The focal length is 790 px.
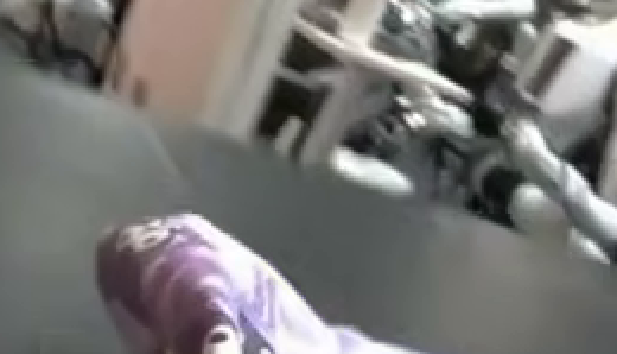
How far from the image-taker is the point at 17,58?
10.748 ft

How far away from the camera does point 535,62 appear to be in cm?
225.2

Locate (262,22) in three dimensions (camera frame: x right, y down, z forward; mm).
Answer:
(-82, -255, 1335)

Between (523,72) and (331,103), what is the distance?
86.4 centimetres

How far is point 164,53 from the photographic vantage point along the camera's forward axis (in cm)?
158.8

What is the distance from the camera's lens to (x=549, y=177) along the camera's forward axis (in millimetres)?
1885

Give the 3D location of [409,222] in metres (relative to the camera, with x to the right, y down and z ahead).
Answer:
(0.080, 0.038, 0.662)

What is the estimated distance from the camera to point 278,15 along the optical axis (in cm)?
134.4

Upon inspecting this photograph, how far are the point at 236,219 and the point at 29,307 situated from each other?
0.670ft

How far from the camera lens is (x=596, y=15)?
2211 millimetres

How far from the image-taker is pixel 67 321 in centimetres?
31.2

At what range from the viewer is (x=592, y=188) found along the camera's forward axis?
2.11 meters

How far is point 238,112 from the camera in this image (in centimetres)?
138.3

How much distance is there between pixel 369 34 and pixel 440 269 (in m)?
1.02

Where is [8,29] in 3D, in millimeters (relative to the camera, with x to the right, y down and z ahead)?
(-1407, -691, 3564)
